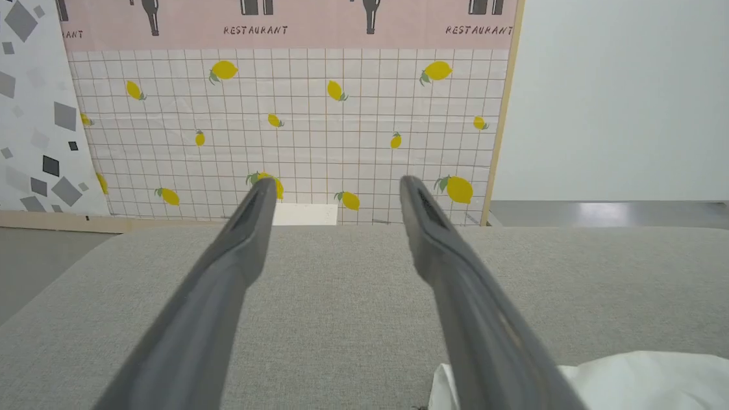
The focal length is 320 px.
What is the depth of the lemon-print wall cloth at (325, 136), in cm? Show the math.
Real size ~ 127.6 cm
Edges: (88, 135), (495, 137)
Size in the image = sqrt((495 - 88)**2 + (137 - 135)**2) = 407 px
Distance = focal length * real size / size in the image = 320 * 127.6 / 407 = 100.3 cm
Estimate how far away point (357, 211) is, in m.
1.057
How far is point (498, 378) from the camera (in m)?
0.063
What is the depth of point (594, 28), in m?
0.957
